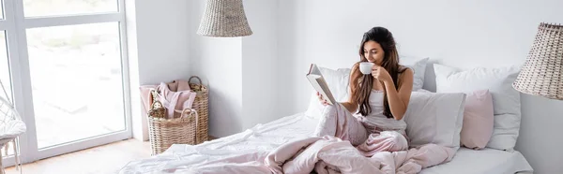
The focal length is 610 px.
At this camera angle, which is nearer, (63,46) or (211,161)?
(211,161)

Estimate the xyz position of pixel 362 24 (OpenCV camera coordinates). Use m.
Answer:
(0.49, -0.38, 3.74)

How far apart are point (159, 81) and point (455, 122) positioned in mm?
2238

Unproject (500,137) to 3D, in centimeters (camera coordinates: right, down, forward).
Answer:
(110, 25, 308)

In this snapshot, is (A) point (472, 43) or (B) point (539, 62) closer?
(B) point (539, 62)

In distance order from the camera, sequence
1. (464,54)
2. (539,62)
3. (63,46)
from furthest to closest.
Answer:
(63,46) > (464,54) > (539,62)

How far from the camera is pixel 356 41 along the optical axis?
3.80m

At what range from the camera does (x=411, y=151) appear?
287cm

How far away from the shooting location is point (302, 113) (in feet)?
12.3

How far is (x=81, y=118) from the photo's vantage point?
431 cm

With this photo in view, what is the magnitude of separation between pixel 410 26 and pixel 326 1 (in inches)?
25.1

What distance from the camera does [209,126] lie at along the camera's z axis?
4562 mm

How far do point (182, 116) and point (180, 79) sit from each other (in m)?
0.53

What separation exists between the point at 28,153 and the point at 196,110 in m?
1.12

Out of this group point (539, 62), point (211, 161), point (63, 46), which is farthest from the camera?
point (63, 46)

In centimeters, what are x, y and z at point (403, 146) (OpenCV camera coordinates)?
(57, 28, 288)

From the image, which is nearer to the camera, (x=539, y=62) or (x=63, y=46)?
(x=539, y=62)

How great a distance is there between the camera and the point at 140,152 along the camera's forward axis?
422cm

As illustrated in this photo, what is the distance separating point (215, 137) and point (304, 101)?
78 cm

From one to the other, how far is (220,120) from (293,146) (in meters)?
1.83

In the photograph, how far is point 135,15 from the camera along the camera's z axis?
4195 mm

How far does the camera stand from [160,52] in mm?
4383

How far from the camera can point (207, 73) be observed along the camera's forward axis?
442 centimetres
